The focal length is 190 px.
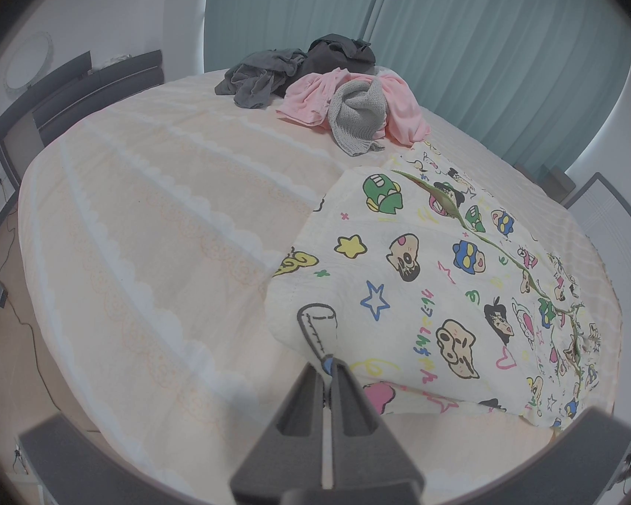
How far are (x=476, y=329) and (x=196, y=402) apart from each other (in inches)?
7.82

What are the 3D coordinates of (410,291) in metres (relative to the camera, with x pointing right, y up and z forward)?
(0.068, -0.028, 0.126)

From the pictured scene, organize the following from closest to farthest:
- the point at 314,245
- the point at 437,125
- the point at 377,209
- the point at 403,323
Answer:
the point at 403,323 < the point at 314,245 < the point at 377,209 < the point at 437,125

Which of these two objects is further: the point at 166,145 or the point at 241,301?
the point at 166,145

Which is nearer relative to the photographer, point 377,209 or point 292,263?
point 292,263

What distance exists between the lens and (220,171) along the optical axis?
17.7 centimetres

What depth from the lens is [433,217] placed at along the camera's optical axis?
0.180m

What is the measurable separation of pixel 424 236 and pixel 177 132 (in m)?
0.338

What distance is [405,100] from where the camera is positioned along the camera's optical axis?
0.267m

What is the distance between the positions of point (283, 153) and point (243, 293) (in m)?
0.174

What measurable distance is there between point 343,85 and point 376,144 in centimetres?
10.3

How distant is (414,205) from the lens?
181 millimetres

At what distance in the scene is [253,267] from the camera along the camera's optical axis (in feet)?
0.417

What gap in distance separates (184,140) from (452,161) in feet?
1.697

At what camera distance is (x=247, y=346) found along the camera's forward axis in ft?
0.322

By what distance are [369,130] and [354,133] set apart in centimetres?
2.8

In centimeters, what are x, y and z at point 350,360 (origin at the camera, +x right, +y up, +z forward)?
(1.8, -5.7, 9.2)

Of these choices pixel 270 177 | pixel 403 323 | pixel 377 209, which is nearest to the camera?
pixel 403 323

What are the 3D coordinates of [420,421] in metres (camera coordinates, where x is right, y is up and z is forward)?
(0.064, -0.105, 0.083)

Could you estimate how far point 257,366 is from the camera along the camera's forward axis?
9.3cm

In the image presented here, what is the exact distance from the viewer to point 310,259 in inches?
4.83

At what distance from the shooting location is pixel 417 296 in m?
0.124
